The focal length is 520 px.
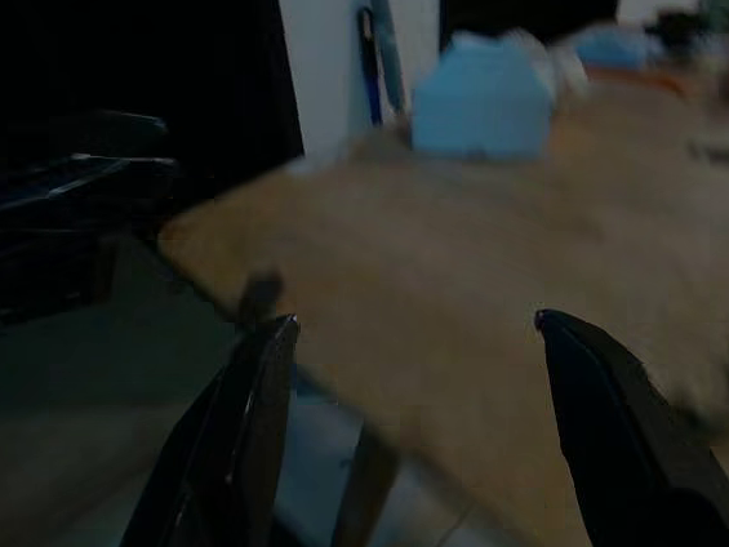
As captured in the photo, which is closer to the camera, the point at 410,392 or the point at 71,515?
the point at 410,392

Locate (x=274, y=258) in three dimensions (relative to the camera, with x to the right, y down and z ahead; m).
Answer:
(-0.049, -0.008, 0.286)

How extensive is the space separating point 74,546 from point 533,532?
0.968 m

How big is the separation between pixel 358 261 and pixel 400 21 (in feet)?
2.317

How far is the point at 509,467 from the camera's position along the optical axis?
0.595 ft

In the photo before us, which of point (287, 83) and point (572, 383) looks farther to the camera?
point (287, 83)

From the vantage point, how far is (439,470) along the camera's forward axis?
0.186 m

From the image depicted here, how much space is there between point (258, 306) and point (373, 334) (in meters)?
0.060

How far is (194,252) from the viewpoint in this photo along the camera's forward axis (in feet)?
0.946

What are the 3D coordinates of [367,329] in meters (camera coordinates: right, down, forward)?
(0.001, 0.025, 0.239)

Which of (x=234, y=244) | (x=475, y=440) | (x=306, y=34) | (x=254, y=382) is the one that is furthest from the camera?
(x=306, y=34)

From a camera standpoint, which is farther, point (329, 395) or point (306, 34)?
point (306, 34)

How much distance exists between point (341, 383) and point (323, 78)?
0.660 metres

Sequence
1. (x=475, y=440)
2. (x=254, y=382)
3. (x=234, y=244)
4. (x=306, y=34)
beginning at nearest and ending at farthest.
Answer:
(x=254, y=382) < (x=475, y=440) < (x=234, y=244) < (x=306, y=34)

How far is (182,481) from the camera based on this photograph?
0.070m

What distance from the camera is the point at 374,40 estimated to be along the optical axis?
0.816m

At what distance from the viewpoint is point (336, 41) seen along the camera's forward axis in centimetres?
78.1

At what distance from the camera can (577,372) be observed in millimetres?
87

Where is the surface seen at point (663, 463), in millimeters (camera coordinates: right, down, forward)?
(39, 25, 69)

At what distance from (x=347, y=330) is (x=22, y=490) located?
1051mm

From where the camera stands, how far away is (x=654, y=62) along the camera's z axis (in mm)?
528

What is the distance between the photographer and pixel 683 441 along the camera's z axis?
0.229 feet

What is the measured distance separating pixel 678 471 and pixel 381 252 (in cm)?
22.2
